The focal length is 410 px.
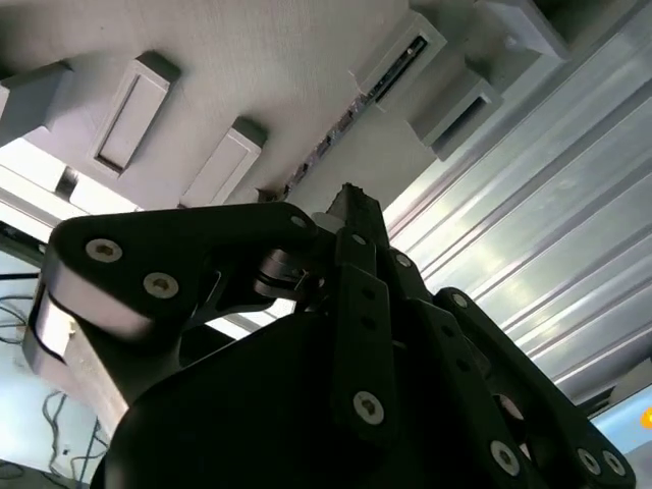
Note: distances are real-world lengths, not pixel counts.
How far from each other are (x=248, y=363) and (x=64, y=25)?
0.176 metres

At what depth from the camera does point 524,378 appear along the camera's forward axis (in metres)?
0.098

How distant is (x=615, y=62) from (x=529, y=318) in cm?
16.4

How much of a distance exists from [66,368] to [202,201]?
0.134m

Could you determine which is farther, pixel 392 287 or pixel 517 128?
pixel 517 128

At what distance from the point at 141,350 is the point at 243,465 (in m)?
0.031

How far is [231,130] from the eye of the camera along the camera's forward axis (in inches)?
7.24

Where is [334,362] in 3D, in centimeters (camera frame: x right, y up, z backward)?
(0.2, -2.2, -7.2)

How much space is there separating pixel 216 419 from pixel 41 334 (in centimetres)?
4.6

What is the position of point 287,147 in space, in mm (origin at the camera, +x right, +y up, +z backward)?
(-18, 47, -200)

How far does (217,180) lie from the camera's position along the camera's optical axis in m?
0.199

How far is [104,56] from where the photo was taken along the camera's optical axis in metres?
0.175

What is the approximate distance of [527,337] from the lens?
288 millimetres

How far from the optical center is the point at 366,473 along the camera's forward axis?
63mm

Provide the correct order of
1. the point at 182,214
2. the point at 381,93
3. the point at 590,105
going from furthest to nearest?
the point at 590,105 > the point at 381,93 > the point at 182,214

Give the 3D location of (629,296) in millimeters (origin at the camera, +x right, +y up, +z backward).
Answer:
(203, -37, -266)

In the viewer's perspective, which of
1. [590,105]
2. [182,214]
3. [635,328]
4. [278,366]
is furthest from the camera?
[635,328]

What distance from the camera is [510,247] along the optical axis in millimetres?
243

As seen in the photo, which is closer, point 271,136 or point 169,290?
point 169,290

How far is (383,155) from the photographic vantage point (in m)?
0.204

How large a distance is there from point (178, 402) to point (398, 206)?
18.1cm

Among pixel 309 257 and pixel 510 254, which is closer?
pixel 309 257

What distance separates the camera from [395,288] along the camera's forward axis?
11.4 centimetres
